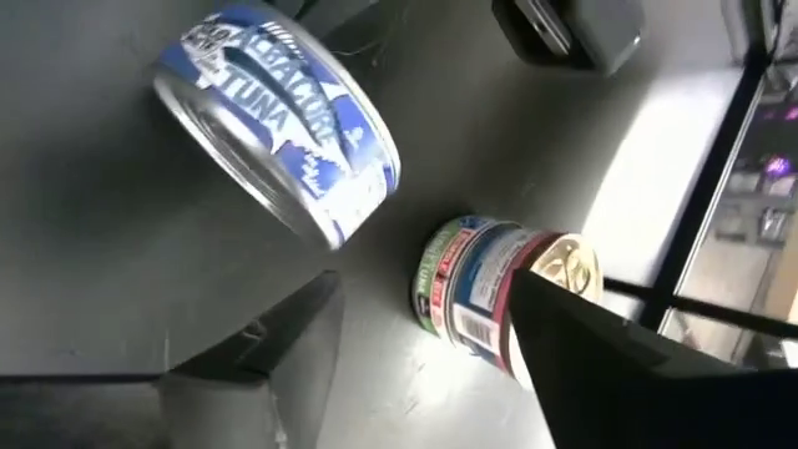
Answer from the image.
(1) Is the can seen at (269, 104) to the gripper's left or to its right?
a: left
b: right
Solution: a: left
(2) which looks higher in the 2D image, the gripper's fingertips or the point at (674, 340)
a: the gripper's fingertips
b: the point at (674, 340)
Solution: a: the gripper's fingertips
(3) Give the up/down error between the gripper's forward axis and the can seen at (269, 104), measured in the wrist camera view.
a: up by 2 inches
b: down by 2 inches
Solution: a: up by 2 inches
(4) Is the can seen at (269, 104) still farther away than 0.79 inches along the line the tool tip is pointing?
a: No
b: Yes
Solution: a: No
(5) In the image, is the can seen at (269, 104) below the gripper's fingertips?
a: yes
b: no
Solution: b: no
